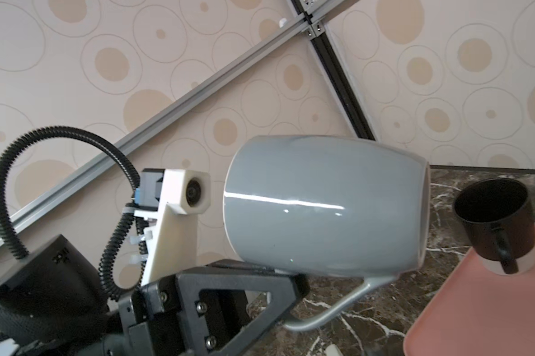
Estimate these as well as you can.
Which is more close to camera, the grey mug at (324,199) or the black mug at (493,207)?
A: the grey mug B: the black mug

A

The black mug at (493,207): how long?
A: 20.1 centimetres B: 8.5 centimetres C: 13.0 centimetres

C

